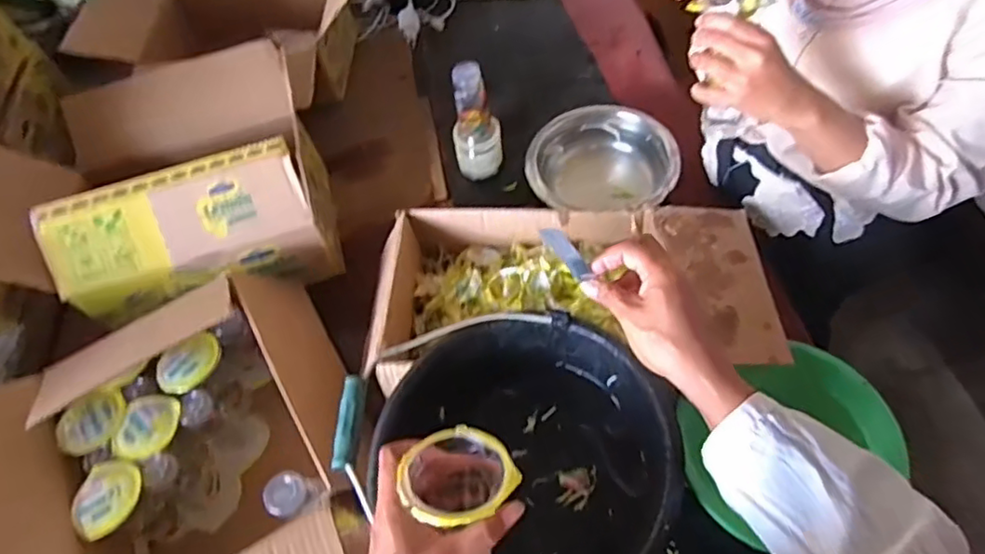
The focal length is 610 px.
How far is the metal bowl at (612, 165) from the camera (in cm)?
97.2
